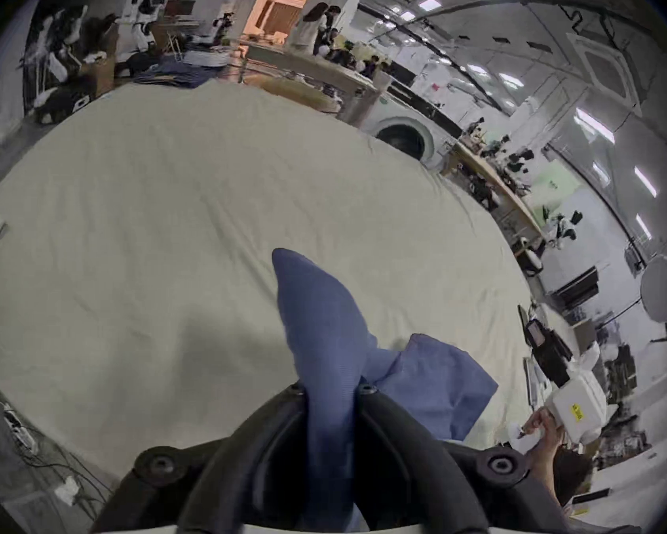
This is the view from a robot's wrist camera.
(1) What's the range from the camera to the spot at pixel (256, 224)? (in centimetres) Digits only.
Solution: 32.4
(2) How far off is the spot at pixel (381, 252) from whoever took this picture? (in centimetres) Digits only.
Solution: 42.7
(3) Taking the spot at pixel (388, 294) as the reference, how far behind it is the spot at pixel (464, 181) in depth? (in centimetres) Digits only.
Solution: 369.9
(4) I want to know how far the spot at pixel (498, 429) is from the camera. (in centimetres) Digits only.
Solution: 32.4
(5) Assess if the spot at pixel (155, 215) is at a larger distance from the camera than the spot at pixel (174, 151). Yes or no?
Solution: no
